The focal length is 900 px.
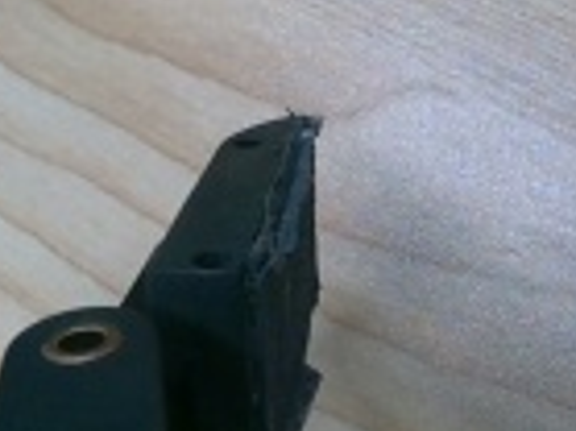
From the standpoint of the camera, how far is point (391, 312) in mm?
114

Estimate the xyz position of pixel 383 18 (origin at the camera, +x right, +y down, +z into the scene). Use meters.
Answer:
(0.014, -0.029, 0.133)

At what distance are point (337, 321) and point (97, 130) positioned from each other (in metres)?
0.048

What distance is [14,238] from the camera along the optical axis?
0.134 meters

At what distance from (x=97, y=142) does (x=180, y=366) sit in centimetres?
6.9

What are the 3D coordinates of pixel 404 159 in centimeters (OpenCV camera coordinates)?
(1.6, -0.8, 12.3)

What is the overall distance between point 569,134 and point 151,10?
6.9 centimetres

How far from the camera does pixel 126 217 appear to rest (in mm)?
130

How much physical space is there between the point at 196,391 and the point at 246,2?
0.266ft

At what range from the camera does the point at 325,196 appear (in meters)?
0.123

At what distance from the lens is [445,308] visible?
11.3 cm

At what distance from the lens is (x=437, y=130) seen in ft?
0.403

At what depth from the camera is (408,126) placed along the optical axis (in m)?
0.124

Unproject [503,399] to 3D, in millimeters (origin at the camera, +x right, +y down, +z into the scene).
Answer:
(26, 22, 106)

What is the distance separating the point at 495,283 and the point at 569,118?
2.6 centimetres

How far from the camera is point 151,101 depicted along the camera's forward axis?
0.451ft

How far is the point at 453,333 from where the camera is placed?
11.1 centimetres
